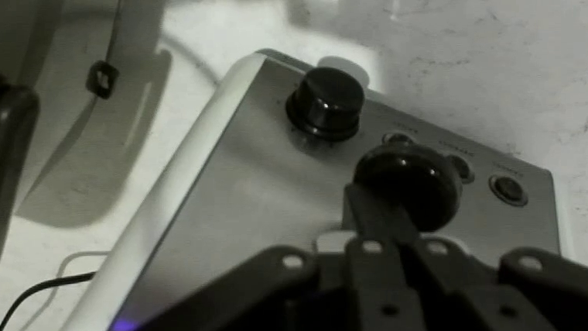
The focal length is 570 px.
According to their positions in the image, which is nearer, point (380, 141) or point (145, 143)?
point (380, 141)

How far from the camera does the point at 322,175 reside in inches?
7.98

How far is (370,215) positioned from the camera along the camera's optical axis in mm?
147

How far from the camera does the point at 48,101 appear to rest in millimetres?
207

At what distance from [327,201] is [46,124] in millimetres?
116

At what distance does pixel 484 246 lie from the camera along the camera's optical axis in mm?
201

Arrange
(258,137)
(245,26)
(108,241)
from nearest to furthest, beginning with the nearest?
(258,137), (245,26), (108,241)

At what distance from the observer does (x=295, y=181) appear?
197 millimetres

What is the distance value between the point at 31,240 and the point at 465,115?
34.8 cm

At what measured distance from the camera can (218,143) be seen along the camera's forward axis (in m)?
0.198

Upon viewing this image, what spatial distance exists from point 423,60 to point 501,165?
0.057 meters

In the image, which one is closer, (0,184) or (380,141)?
(0,184)

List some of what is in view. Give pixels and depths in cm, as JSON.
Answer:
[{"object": "round black lever knob", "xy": [427, 184], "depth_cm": 16.1}]

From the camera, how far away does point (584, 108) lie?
0.248 metres

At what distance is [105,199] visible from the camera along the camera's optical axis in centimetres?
38.1

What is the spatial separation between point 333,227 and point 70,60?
4.47 inches

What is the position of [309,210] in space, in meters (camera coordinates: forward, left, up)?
(0.190, -0.005, -0.015)

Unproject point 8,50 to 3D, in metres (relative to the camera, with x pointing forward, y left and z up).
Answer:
(0.157, 0.081, 0.032)
